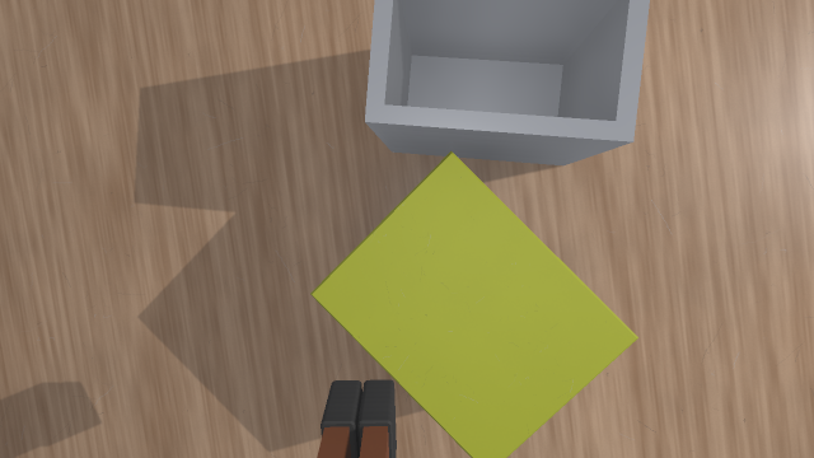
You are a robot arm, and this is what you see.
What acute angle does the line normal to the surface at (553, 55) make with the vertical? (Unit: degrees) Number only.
90
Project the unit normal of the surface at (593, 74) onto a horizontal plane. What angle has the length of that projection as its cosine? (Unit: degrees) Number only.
0
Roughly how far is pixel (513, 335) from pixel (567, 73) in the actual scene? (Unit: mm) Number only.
135
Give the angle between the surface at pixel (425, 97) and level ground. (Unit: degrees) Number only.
0
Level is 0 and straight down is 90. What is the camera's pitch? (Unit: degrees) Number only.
85
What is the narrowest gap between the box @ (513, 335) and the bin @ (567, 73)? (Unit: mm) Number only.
6
